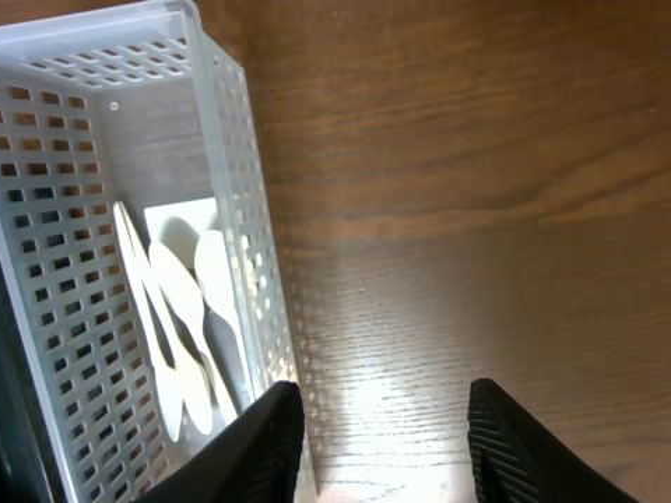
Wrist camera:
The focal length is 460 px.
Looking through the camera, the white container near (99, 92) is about 291 millimeters away.
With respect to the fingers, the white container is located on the left.
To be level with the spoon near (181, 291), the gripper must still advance 191 millimeters.
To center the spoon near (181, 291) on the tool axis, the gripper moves 133 millimeters left and 80 millimeters down.
